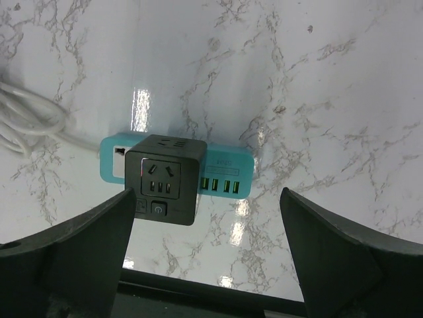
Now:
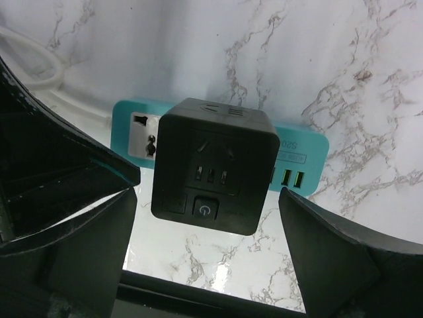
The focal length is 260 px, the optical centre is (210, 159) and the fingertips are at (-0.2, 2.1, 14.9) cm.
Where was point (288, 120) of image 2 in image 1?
[230, 143]
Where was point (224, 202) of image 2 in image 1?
[170, 203]
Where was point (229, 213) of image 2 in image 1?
[174, 211]
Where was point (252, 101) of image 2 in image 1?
[202, 132]
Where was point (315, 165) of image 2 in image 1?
[246, 176]
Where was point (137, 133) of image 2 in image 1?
[118, 160]
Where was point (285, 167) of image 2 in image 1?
[225, 178]
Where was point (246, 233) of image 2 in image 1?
[187, 223]
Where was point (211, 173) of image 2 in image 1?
[160, 185]
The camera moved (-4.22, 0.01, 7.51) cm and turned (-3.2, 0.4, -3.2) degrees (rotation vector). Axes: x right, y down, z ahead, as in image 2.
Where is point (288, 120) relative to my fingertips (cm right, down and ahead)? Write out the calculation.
In image 1: (230, 143)
Lens distortion: small
With the camera's turn undone = (230, 143) rotated by (3.2, -0.4, 3.2) degrees = (230, 129)
Parallax in x = 230 − 288 = -58 px
Pixels from centre = 230 − 210 = 20 px
Depth = (focal length × move right − pixels from centre × move ahead) ÷ parallax = (260 × (-4.22) − 20 × 7.51) ÷ (-58) = (-1097.2 − 150.2) ÷ (-58) = -1247.4 ÷ (-58) = 21.5 cm
Right of the camera = (x − centre x) × depth ÷ focal length = (288 − 210) × 21.5 ÷ 260 = 6.5 cm
Down from the camera = (y − centre y) × depth ÷ focal length = (120 − 159) × 21.5 ÷ 260 = -3.2 cm
From the fingertips = (right, down, depth) − fingertips = (6.5, -3.2, 21.5) − (-0.2, 2.1, 14.9) = (6.7, -5.3, 6.6) cm
Is that point where the fingertips would close? no
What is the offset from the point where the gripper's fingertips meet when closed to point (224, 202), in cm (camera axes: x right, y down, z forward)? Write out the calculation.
In image 1: (170, 203)
Lens distortion: small
With the camera's turn undone = (170, 203) rotated by (3.2, -0.4, 3.2) degrees = (166, 186)
Parallax in x = 166 − 224 = -58 px
Pixels from centre = 166 − 210 = -44 px
Depth = (focal length × move right − pixels from centre × move ahead) ÷ parallax = (260 × (-4.22) − (-44) × 7.51) ÷ (-58) = (-1097.2 − (-330.44)) ÷ (-58) = -766.76 ÷ (-58) = 13.2 cm
Right of the camera = (x − centre x) × depth ÷ focal length = (224 − 210) × 13.2 ÷ 260 = 0.7 cm
Down from the camera = (y − centre y) × depth ÷ focal length = (202 − 159) × 13.2 ÷ 260 = 2.2 cm
From the fingertips = (right, down, depth) − fingertips = (0.7, 2.2, 13.2) − (-0.2, 2.1, 14.9) = (0.9, 0.1, -1.7) cm
Is that point where the fingertips would close? maybe
